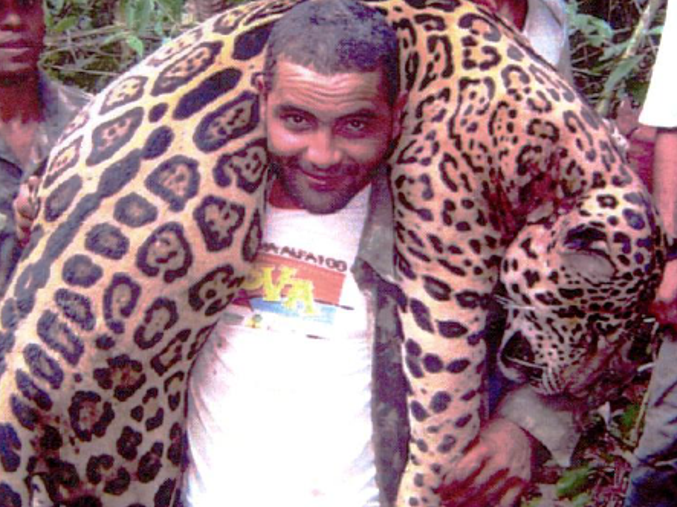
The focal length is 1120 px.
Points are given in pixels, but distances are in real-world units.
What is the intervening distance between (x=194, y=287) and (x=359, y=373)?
366 mm

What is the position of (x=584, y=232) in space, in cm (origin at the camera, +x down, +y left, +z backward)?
(-4, -47, -214)

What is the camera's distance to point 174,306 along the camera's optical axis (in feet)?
6.85

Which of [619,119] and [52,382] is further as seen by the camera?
[619,119]

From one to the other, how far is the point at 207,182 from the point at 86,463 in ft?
1.90

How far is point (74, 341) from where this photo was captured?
6.79ft

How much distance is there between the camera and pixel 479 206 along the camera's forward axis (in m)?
2.11

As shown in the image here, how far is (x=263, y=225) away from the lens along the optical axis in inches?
85.6

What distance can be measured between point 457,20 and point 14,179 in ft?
3.44

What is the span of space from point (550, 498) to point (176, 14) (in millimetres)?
1427

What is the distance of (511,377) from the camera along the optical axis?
230 centimetres

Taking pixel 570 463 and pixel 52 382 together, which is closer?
pixel 52 382

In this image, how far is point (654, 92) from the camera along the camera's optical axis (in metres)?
2.44

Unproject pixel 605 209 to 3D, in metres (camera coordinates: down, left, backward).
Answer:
(-0.08, -0.51, -2.14)

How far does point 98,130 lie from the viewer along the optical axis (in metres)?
2.12

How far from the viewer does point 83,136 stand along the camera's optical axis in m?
2.13

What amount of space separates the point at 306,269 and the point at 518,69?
1.83 ft

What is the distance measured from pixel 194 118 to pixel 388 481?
2.64 feet

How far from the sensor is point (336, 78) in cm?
200

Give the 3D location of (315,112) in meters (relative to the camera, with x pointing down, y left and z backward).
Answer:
(-0.26, 0.04, -2.02)
